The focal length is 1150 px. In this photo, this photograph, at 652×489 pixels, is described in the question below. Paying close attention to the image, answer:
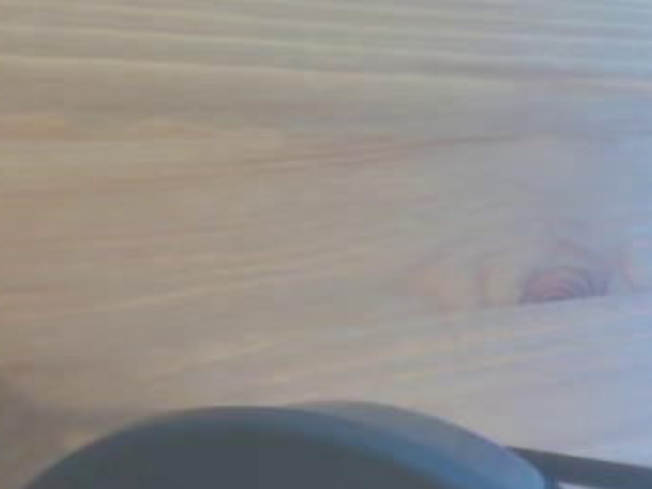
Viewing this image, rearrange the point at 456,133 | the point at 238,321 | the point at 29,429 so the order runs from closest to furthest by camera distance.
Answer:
1. the point at 29,429
2. the point at 238,321
3. the point at 456,133

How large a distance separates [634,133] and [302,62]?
0.114 m

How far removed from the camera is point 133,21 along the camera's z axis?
0.258 m

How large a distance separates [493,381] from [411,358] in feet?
0.087

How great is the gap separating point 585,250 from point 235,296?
0.113 metres

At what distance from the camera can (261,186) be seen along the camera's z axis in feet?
0.885

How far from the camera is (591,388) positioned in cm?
31.7

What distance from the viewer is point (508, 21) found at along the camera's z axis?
323mm

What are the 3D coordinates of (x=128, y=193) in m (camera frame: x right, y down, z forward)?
(-0.043, -0.011, 0.251)

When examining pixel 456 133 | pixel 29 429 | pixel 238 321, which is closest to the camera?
pixel 29 429

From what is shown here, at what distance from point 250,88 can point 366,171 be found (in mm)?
37

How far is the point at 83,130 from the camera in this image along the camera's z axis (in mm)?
247

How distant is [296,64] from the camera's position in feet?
0.922

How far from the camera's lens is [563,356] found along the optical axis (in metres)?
0.314

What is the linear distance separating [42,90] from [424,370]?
0.377 feet

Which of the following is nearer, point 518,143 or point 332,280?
point 332,280

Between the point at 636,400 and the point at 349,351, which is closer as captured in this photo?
the point at 349,351

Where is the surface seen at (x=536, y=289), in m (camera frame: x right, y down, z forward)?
(0.056, 0.012, 0.312)

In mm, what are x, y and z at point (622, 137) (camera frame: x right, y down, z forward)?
(86, -31, 340)

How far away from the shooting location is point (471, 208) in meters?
0.304

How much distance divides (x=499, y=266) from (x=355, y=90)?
0.201 feet

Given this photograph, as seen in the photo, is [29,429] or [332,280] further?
[332,280]

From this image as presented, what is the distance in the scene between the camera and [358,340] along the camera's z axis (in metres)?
0.278
